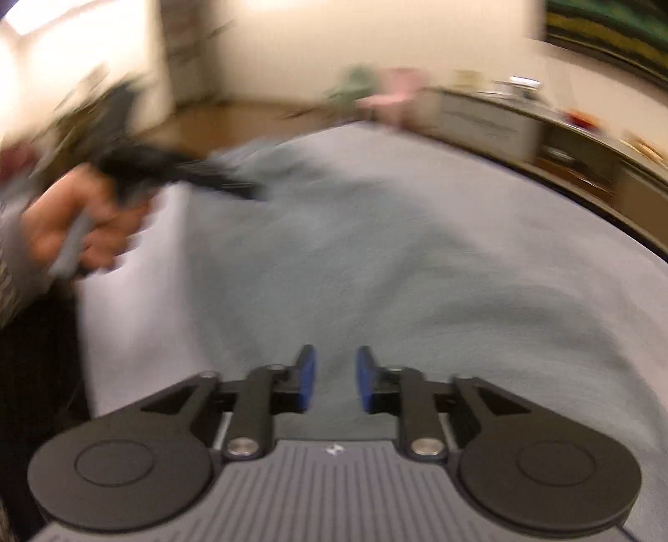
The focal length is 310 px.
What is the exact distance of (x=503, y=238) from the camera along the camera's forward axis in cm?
35.7

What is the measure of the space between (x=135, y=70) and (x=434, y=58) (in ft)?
13.503

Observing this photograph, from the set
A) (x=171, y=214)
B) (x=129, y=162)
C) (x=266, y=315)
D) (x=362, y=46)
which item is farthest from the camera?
(x=362, y=46)

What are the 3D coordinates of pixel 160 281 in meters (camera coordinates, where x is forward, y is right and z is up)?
(0.329, -0.211, 0.006)

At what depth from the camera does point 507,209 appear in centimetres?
40.5

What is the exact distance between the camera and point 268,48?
2.816 metres

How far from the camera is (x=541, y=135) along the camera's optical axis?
3.859 ft

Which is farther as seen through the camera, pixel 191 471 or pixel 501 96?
pixel 501 96

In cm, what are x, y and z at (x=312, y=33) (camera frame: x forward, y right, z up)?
(224.2, -23.9, 243.0)

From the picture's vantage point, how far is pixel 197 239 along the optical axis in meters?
0.380

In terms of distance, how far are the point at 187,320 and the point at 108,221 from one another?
129 mm

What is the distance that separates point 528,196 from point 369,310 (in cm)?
36.9

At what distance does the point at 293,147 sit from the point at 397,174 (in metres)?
0.254

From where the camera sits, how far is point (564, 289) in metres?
0.288

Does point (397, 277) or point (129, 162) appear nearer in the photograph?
point (129, 162)

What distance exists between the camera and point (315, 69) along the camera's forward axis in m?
2.521

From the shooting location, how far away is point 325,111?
2693 mm

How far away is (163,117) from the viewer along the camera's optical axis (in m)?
3.682

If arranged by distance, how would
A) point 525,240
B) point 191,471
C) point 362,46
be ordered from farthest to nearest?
1. point 362,46
2. point 525,240
3. point 191,471

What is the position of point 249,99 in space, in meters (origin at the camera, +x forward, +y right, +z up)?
(3.553, -1.195, 2.556)

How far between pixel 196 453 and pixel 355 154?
1.915ft

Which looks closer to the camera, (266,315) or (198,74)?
(266,315)

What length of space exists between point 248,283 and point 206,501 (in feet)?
0.936
